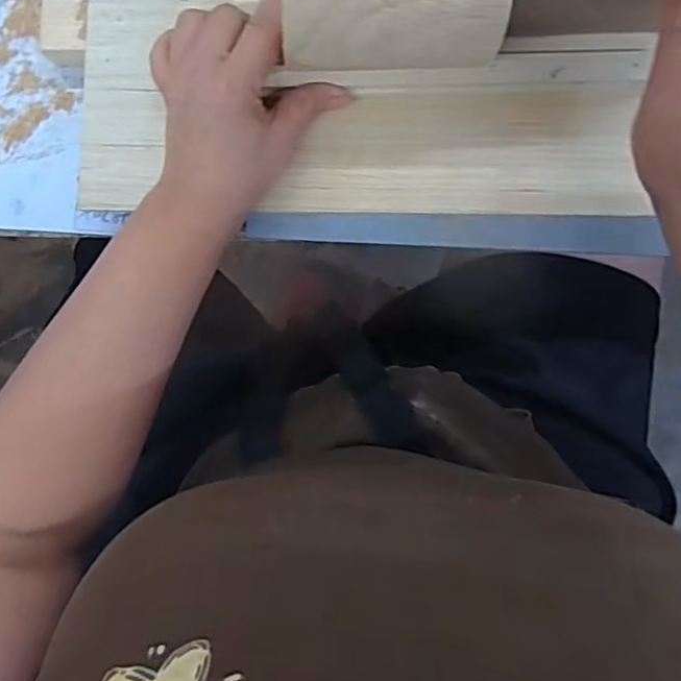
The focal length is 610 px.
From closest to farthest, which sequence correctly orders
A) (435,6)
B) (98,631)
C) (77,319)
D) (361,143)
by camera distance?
(98,631), (435,6), (77,319), (361,143)

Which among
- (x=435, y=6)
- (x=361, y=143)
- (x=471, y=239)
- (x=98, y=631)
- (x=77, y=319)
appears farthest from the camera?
(x=471, y=239)

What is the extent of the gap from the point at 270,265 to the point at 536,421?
65.7 centimetres

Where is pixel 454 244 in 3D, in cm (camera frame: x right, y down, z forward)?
(6.5, -6.2, 37.1)

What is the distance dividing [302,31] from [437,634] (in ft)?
0.755

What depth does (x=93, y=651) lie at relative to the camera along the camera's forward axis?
195 mm

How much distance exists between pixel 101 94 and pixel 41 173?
2.80 inches

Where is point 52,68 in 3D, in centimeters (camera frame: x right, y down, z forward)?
(-18.6, -17.6, 34.7)

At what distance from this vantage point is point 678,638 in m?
0.207

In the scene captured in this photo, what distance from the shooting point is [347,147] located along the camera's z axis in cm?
33.1

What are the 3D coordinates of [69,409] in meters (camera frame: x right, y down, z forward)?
(-0.124, 0.028, 0.271)

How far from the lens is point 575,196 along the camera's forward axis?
331mm

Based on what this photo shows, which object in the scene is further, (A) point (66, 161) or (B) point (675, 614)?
(A) point (66, 161)

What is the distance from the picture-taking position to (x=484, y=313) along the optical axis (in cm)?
47.1

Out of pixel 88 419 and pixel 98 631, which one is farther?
pixel 88 419

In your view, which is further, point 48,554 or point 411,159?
point 411,159

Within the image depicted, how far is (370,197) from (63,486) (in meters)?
0.210

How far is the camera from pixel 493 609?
0.203 m

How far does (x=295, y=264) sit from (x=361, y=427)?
0.704 m

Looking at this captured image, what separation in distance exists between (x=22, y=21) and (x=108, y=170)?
134mm

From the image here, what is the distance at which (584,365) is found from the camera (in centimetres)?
43.3

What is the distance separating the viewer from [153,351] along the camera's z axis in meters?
0.289

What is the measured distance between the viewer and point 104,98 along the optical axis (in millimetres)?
322
